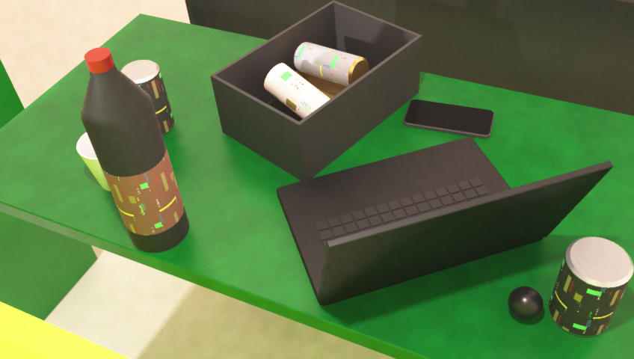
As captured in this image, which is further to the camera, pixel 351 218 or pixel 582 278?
pixel 351 218

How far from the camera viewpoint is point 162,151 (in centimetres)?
83.3

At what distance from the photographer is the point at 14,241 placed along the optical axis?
1.69 meters

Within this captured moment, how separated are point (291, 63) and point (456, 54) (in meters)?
0.40

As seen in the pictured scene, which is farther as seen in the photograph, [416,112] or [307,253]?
[416,112]

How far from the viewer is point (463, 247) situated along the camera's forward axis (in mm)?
804

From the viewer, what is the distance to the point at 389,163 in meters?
1.01

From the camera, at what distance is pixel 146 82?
102.9 centimetres

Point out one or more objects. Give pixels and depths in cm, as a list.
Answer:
- can (590, 286): 71.6 cm
- laptop (425, 234): 71.0 cm
- bottle (132, 155): 79.4 cm

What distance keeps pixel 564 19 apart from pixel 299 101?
21.82 inches

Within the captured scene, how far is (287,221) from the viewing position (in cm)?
94.2

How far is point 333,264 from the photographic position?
0.70 meters

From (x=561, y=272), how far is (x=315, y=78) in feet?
1.91

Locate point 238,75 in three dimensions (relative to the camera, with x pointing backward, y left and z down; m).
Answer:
(-1.066, 0.132, -0.174)

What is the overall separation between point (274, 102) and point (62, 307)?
1.15 meters

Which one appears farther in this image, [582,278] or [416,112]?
[416,112]

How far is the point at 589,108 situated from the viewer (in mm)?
1095

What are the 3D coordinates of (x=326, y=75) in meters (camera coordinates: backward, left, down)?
(-1.077, -0.016, -0.176)
